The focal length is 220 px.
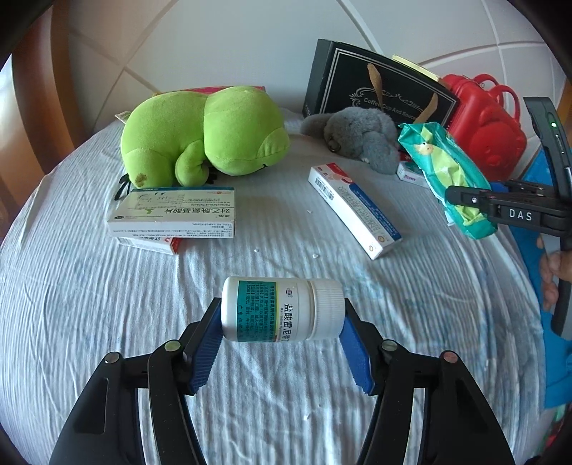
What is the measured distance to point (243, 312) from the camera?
9.1cm

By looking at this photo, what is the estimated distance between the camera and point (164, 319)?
0.16 metres

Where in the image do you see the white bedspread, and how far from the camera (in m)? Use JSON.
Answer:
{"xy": [250, 393], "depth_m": 0.137}

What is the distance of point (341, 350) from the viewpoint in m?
0.16

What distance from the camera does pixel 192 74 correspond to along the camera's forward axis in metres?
0.34

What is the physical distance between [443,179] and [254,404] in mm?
263

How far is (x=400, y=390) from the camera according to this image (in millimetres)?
49

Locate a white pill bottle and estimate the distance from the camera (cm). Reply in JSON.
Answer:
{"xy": [282, 309], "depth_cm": 9.4}

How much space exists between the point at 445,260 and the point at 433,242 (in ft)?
0.10

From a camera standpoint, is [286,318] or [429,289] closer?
[286,318]

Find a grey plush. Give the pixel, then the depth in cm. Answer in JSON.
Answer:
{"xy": [361, 136], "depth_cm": 29.5}

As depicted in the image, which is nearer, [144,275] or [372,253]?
[144,275]

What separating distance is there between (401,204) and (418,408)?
0.27 meters

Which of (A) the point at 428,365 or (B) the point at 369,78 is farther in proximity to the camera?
(B) the point at 369,78

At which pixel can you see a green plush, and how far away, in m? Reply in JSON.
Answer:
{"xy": [203, 136], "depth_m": 0.202}

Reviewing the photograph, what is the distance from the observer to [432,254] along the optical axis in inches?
9.52

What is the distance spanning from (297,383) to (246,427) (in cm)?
5.4

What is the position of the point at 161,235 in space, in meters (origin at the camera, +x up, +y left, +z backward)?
(0.008, 0.106, -0.172)

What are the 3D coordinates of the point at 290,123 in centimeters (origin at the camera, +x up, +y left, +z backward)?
(22.4, -1.4, -36.7)

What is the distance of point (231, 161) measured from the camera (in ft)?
0.69

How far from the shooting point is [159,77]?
0.32 meters
